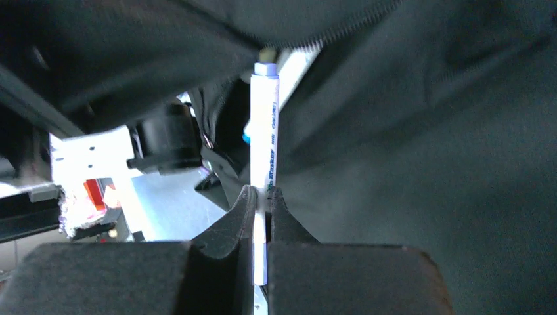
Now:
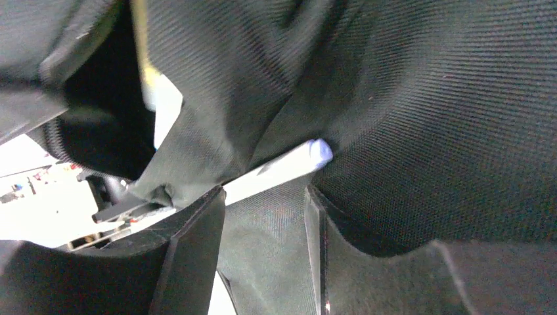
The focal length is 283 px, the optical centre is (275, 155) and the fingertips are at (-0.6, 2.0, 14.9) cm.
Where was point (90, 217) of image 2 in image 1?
[125, 161]
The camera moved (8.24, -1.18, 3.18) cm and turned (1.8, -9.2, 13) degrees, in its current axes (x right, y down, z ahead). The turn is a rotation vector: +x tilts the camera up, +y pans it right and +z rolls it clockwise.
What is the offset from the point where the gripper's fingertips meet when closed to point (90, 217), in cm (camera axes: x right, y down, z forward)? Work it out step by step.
In image 1: (125, 161)
Lens distortion: small
Corrected for the turn = (125, 161) rotated by (-1.8, 9.2, -13) degrees = (184, 196)
Disparity in x = 184 − 90 = 94 px
Pixels from centre = 184 − 275 = -91 px
Depth = (focal length × move right − pixels from centre × move ahead) / disparity = (283 × 8.24 − (-91) × 3.18) / 94 = (2331.92 − (-289.38)) / 94 = 2621.3 / 94 = 27.9 cm
Right of the camera ≈ -18.4 cm
Down from the camera ≈ 6.2 cm
From the fingertips = (right, down, depth) − fingertips = (-18.4, 6.2, 27.9) − (-0.6, 2.0, 14.9) = (-17.8, 4.2, 13.0) cm
Between the fingers? no
